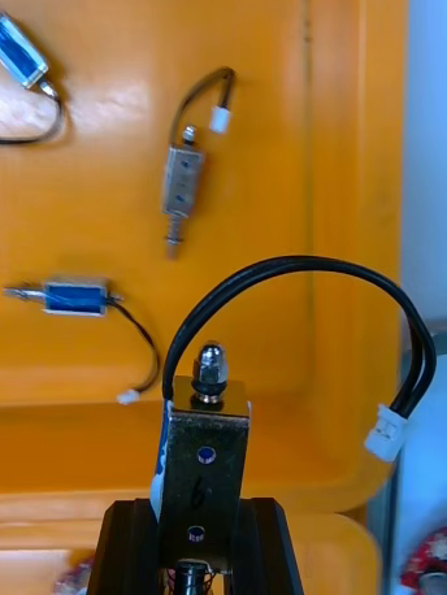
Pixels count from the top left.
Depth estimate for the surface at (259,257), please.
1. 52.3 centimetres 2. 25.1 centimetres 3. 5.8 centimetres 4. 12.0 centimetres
2
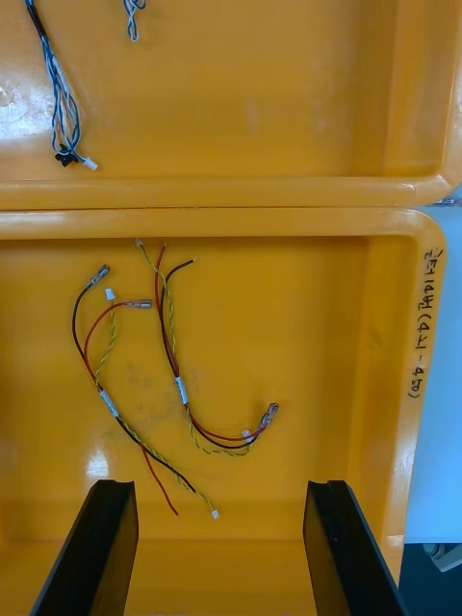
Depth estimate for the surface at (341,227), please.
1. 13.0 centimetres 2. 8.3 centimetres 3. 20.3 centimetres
3
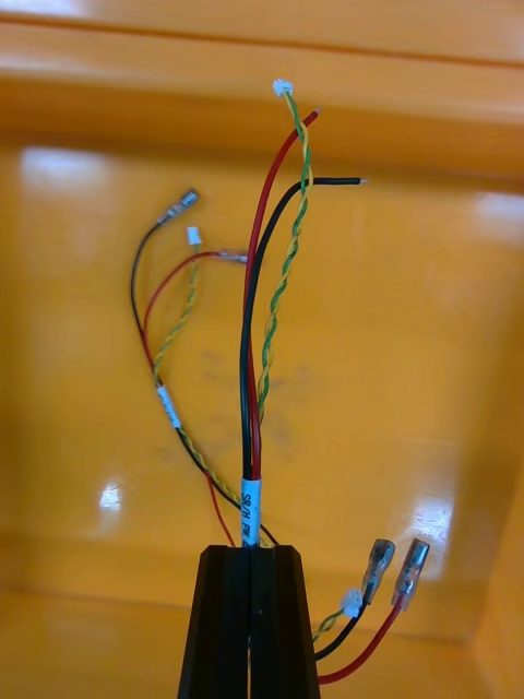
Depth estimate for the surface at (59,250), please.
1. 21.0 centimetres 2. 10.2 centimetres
1
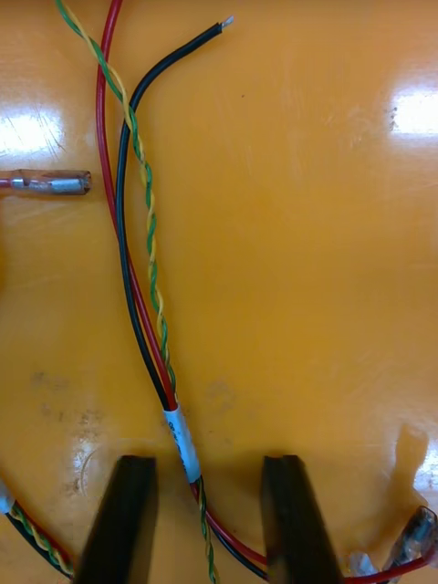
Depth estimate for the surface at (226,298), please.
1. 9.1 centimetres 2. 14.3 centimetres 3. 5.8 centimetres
1
